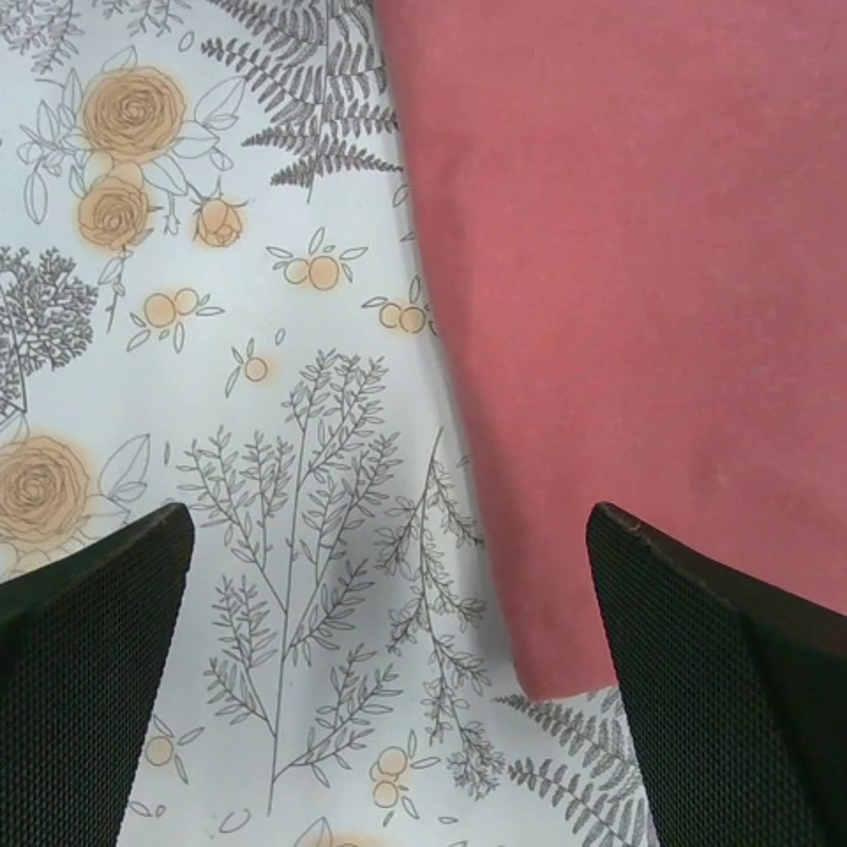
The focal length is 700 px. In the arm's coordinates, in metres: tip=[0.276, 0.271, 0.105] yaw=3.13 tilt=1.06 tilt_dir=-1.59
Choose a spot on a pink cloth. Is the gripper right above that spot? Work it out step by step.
Pink cloth: at (685, 203)
Going straight down, the gripper lands at: (389, 536)
Gap right in the picture ≈ 0.102 m
Gap up in the picture ≈ 0.112 m
Picture right, in the arm's axes = (cos(yaw), sin(yaw)) = (cos(3.13), sin(3.13)) = (-1.000, 0.012)
Picture up, in the arm's axes = (-sin(yaw), cos(yaw)) = (-0.012, -1.000)
Move = gap right × picture right + gap up × picture up = 0.102 × (-1.000, 0.012) + 0.112 × (-0.012, -1.000) = (-0.103, -0.111) m
Target = tip + move = (0.276, 0.271) + (-0.103, -0.111) = (0.173, 0.160) m
Distance to move = √((-0.103)² + (-0.111)²) = 0.151 m
Lined up (within 0.02 m)? 0.151 ≥ 0.02, so no
